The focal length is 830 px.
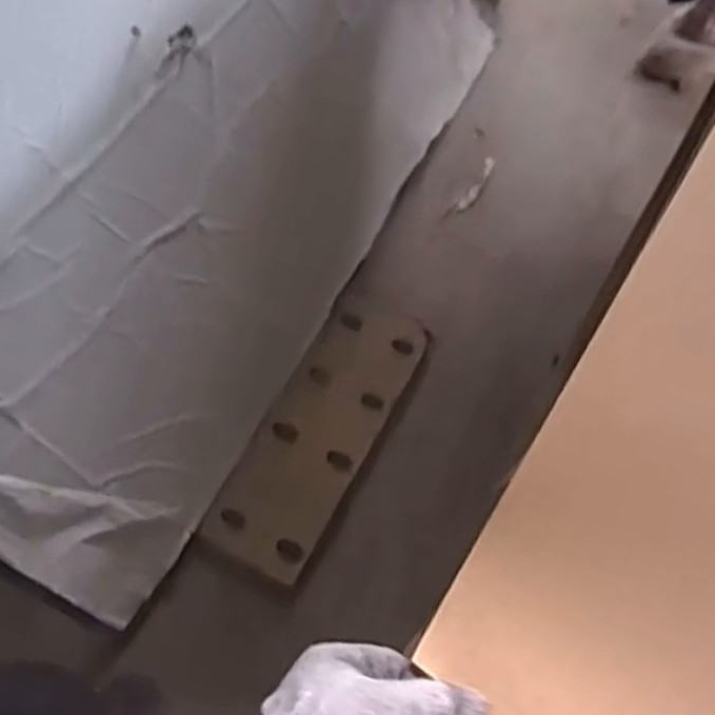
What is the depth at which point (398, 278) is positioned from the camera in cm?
109.5

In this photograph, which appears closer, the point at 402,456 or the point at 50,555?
the point at 50,555

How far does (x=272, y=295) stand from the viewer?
3.324 feet

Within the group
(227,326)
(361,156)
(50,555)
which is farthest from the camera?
(361,156)

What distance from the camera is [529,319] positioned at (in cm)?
108.3

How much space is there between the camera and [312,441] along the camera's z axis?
0.987m

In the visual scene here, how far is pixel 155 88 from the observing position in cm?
93.8

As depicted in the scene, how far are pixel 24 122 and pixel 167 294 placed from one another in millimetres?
224

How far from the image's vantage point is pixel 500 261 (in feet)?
3.687

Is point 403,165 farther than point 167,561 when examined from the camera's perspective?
Yes

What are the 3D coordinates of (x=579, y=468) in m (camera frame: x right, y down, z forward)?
(0.187, 0.096, 0.708)

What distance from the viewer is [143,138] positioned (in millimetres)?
931

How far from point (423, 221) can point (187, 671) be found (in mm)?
646

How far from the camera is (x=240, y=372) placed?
977 mm

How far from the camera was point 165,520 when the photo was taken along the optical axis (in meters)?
0.905

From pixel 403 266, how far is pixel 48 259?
1.475ft

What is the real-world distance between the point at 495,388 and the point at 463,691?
64.2cm

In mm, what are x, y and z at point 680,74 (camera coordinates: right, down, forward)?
(457, -395, 1257)

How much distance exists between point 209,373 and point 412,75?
1.666ft

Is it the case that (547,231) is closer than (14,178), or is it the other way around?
(14,178)

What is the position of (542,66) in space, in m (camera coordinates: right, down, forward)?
(0.269, -0.419, 1.287)

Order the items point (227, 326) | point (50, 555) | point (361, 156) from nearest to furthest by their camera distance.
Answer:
point (50, 555)
point (227, 326)
point (361, 156)

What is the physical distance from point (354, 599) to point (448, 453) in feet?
0.686
